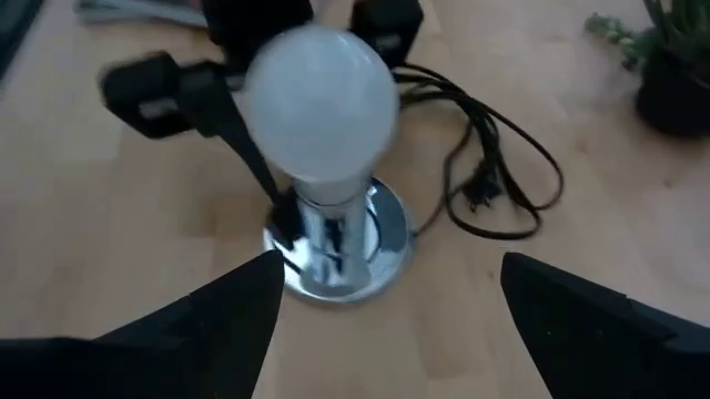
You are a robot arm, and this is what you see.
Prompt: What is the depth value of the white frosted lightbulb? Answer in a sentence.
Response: The z-distance from the camera to the white frosted lightbulb is 13.0 cm.

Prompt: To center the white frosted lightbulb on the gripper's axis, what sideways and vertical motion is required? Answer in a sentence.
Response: To face the white frosted lightbulb head-on, the hand should translate 2.3 cm to the left and 4.8 cm up.

